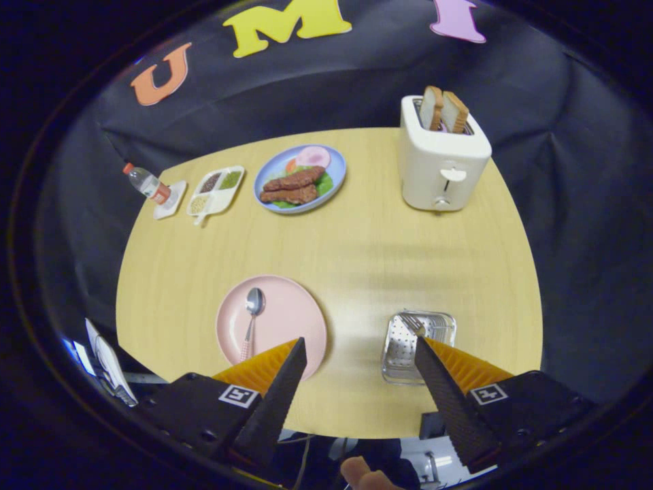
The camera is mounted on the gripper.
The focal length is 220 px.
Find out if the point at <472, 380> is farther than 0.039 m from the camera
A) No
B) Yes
B) Yes
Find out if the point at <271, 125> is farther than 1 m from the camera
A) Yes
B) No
B) No
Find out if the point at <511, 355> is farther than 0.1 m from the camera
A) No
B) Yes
B) Yes
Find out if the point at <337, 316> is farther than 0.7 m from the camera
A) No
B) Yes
A) No
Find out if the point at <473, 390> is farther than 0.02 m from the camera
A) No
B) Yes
B) Yes
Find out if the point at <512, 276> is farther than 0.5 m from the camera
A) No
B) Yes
A) No
